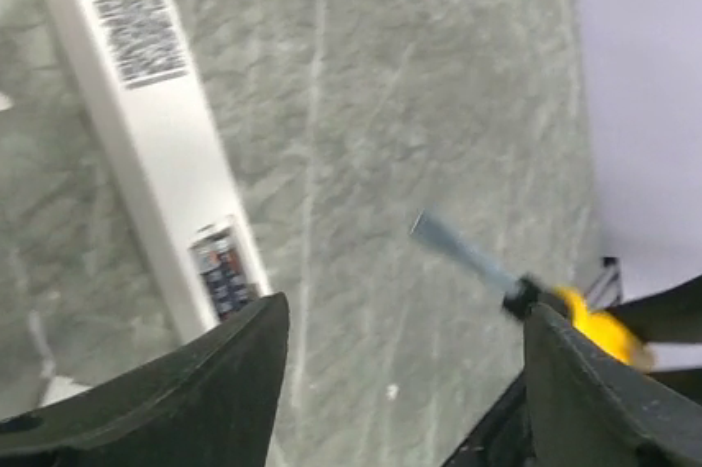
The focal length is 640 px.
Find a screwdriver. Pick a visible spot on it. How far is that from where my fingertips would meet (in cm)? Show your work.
Where the fingertips would meet: at (405, 314), depth ~ 14.9 cm
Screwdriver: at (522, 290), depth ~ 16.6 cm
Forward = object depth - fingertip depth = 16.6 - 14.9 = 1.7 cm
Right of the fingertips ~ 2.9 cm
Down from the fingertips ~ -0.4 cm
Total distance = sqrt(forward**2 + right**2 + down**2) = sqrt(1.7**2 + 2.9**2 + (-0.4)**2) = 3.4 cm
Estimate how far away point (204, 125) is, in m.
0.23
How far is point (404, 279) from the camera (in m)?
0.38
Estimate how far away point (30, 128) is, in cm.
19.9
